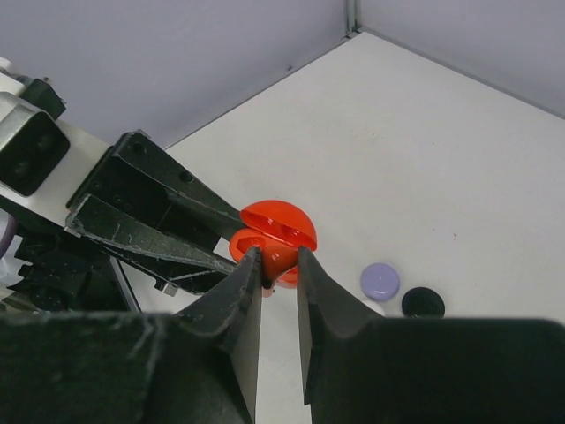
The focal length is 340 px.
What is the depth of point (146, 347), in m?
0.032
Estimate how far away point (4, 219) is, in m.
0.284
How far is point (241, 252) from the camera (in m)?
0.192
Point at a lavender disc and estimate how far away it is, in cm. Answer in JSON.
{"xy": [381, 282], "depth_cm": 43.1}
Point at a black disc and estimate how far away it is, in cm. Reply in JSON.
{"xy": [423, 302], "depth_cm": 40.9}
